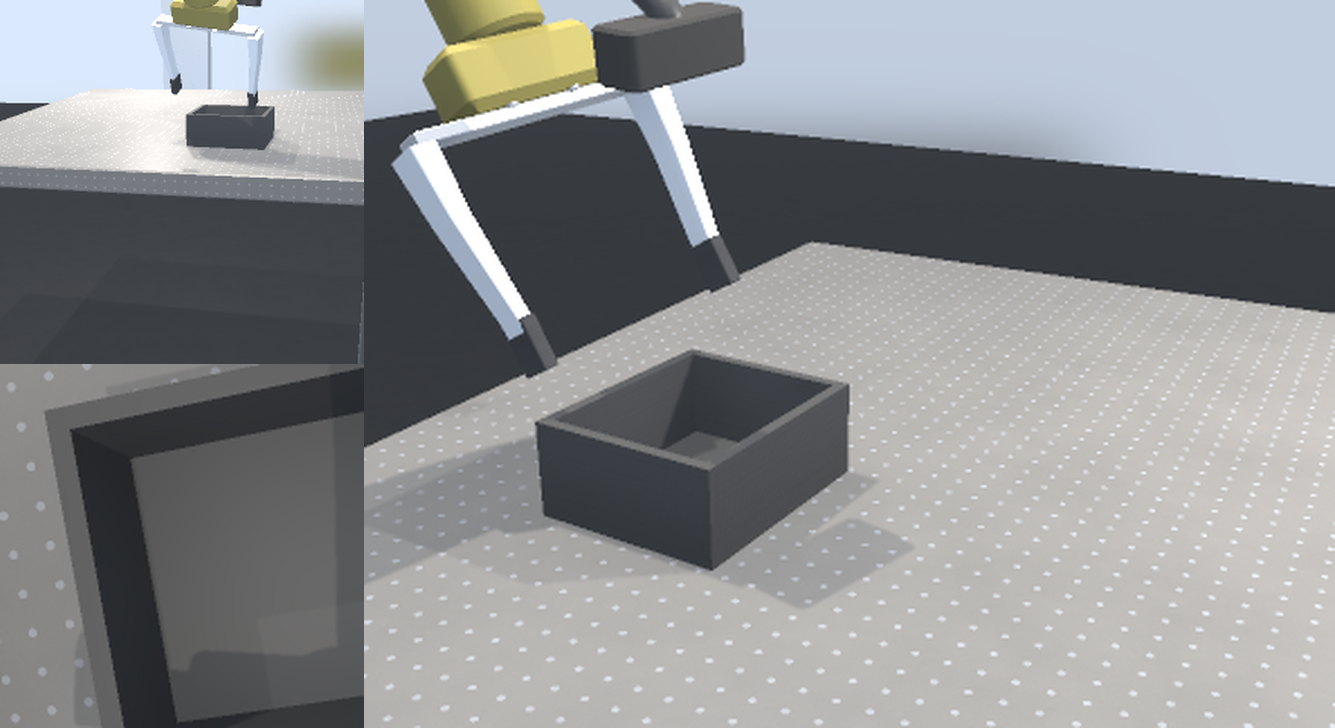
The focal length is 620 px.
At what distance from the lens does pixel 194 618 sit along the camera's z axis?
0.187 metres

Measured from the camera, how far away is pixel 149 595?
185 millimetres

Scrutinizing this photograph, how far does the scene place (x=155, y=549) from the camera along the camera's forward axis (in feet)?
0.624

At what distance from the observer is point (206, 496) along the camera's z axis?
0.612ft

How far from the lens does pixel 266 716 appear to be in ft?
0.563
